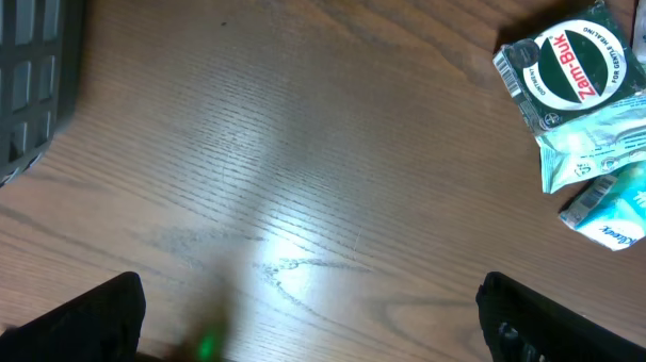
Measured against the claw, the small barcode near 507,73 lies right.
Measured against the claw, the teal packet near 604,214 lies right.
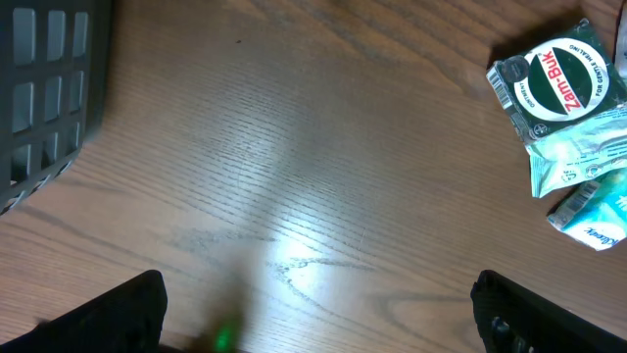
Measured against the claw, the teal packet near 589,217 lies right.
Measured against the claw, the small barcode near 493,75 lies right.
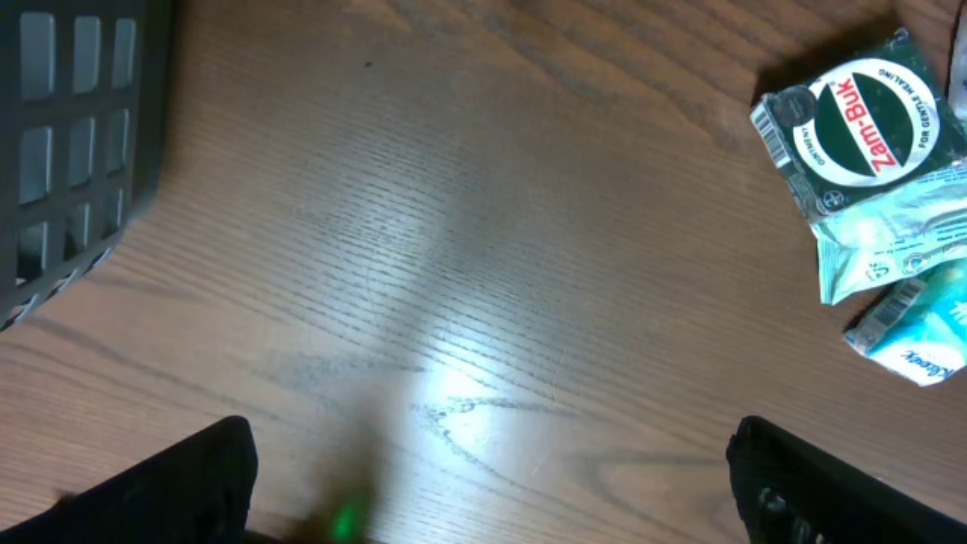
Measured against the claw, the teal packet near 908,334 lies right.
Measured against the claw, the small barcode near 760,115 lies right.
